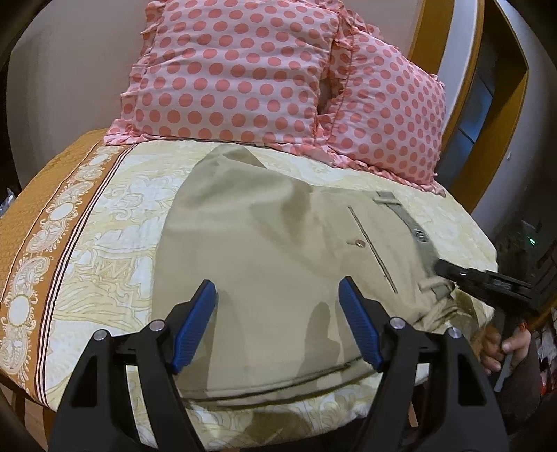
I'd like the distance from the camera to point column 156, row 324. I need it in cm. 7.0
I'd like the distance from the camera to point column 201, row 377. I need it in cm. 9.6
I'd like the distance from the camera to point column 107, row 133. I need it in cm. 35.3
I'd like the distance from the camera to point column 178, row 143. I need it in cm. 37.7
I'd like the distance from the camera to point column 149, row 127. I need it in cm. 36.3
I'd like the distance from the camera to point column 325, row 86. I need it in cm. 49.0
